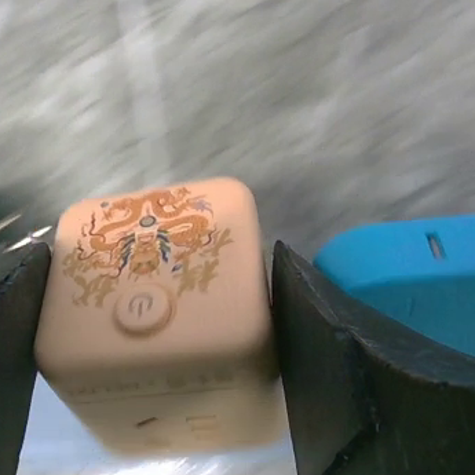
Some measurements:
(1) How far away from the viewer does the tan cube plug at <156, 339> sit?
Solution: Approximately 11.5 cm
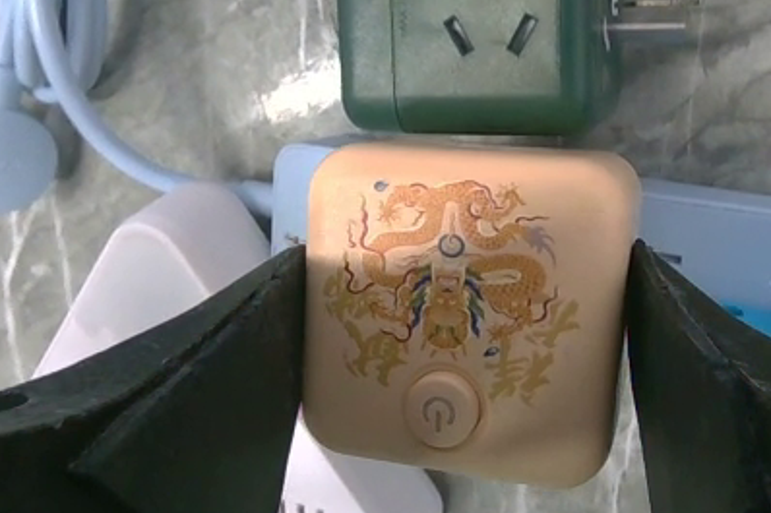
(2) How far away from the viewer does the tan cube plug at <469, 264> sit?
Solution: Approximately 12.8 cm
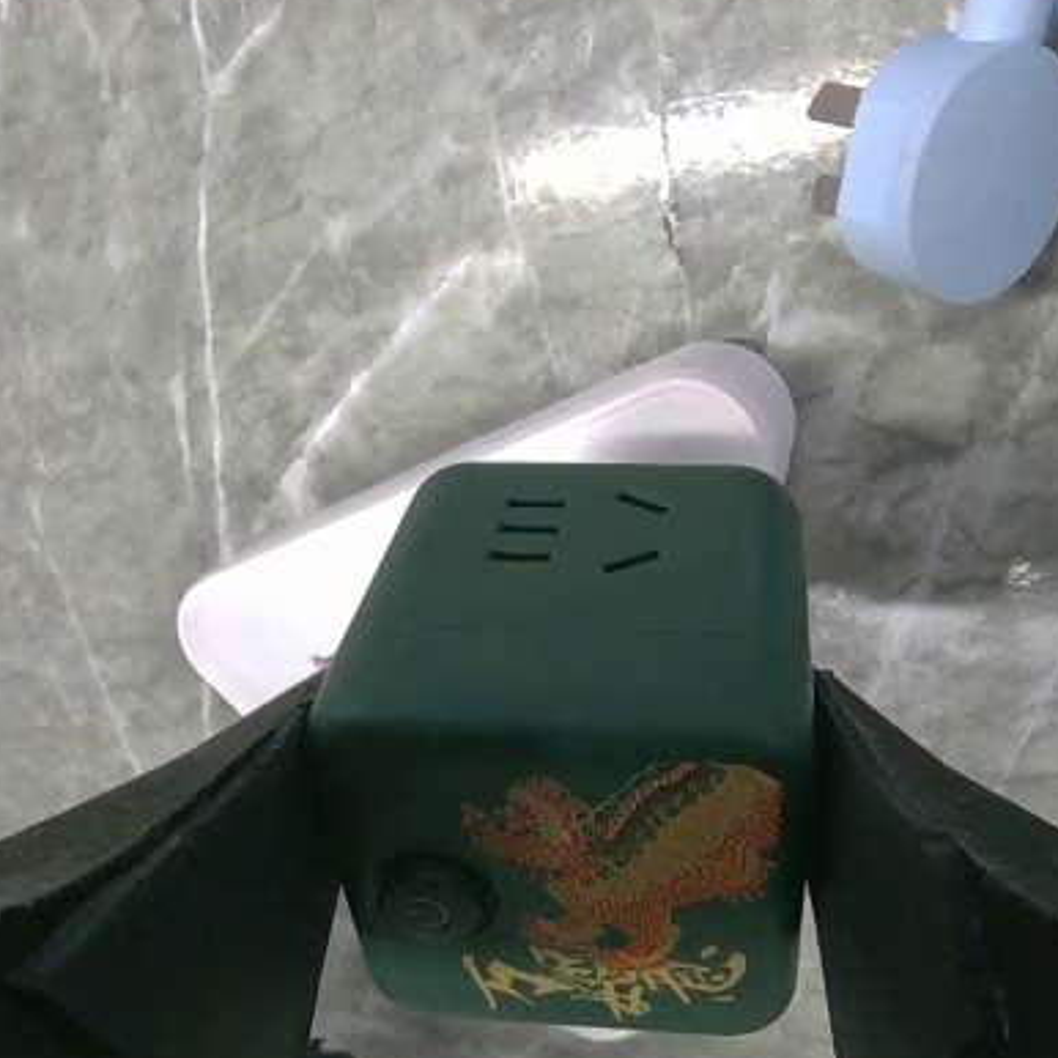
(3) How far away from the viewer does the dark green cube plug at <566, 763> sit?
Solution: Approximately 11.3 cm
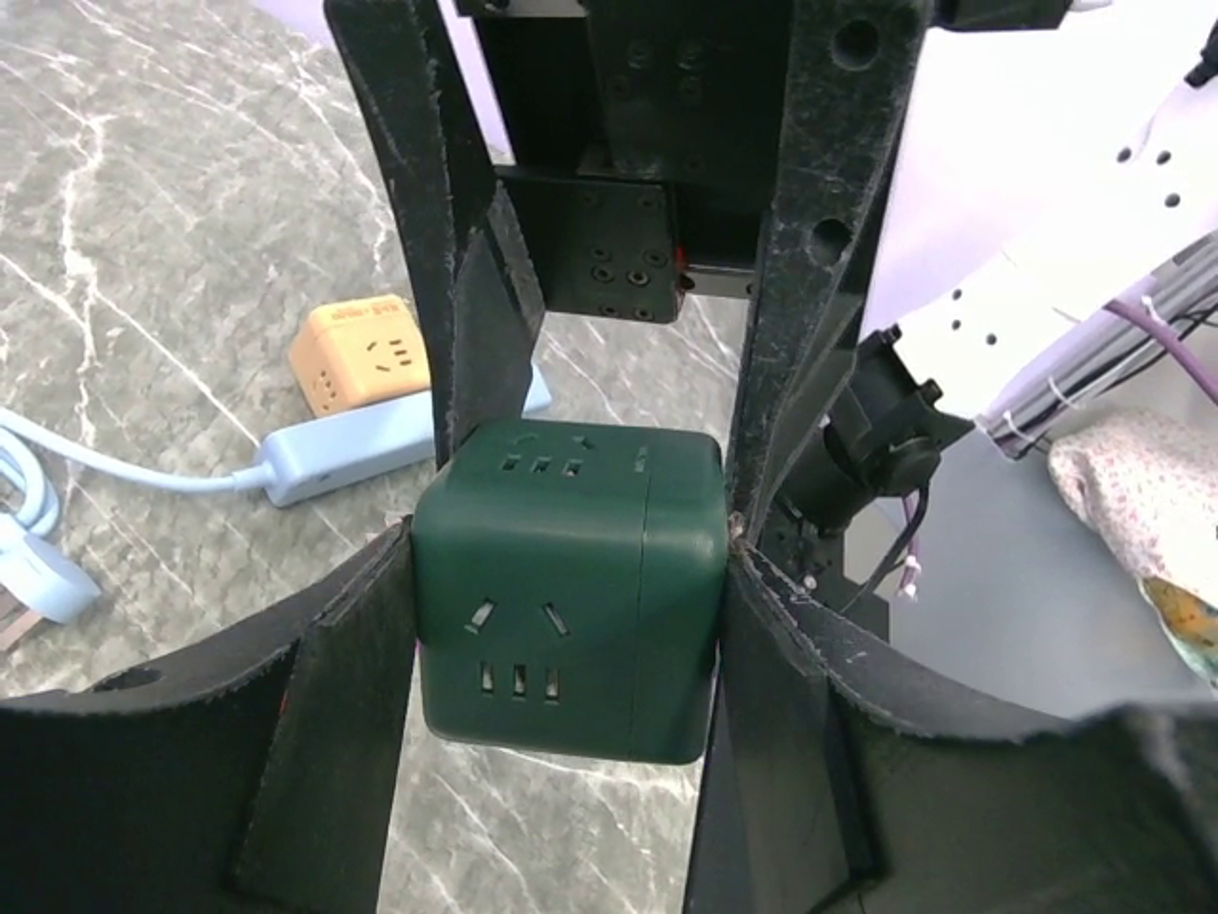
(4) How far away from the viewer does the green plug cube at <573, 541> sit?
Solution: Approximately 13.0 cm
